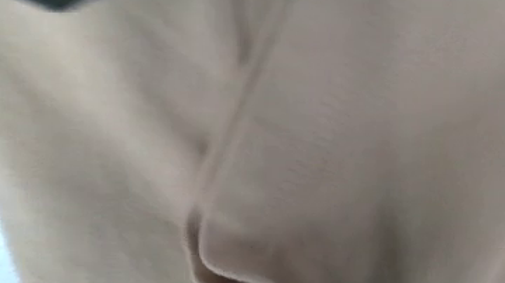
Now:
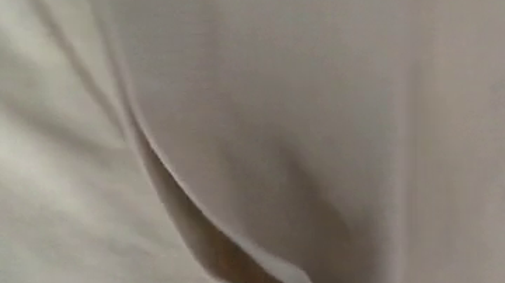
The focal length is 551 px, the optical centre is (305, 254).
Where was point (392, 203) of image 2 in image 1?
out of view
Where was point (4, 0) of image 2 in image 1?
out of view
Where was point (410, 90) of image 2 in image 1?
out of view
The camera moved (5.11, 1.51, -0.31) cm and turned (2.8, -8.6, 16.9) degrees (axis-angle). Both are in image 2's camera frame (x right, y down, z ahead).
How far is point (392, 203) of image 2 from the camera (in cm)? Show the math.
Same point in image 1: out of view, so can't triangulate
Estimated depth: about 15.7 cm
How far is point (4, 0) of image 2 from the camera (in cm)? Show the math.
Same point in image 1: out of view, so can't triangulate
Estimated depth: about 13.0 cm
